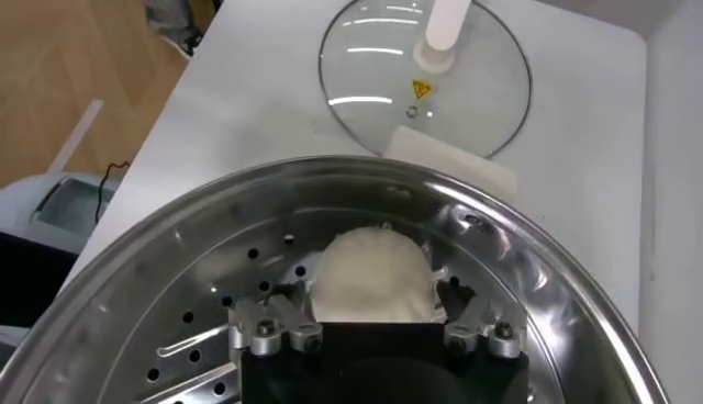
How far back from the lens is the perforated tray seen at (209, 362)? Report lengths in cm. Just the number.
21.5
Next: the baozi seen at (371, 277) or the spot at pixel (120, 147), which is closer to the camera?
baozi seen at (371, 277)
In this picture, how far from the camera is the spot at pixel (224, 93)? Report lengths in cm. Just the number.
45.8
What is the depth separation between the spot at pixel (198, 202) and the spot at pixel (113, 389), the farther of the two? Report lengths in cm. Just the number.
3.5
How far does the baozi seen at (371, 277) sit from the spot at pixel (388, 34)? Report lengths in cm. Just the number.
39.0
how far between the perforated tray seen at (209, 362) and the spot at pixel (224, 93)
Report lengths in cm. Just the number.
34.7
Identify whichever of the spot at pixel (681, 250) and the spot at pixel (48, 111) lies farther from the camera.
spot at pixel (48, 111)
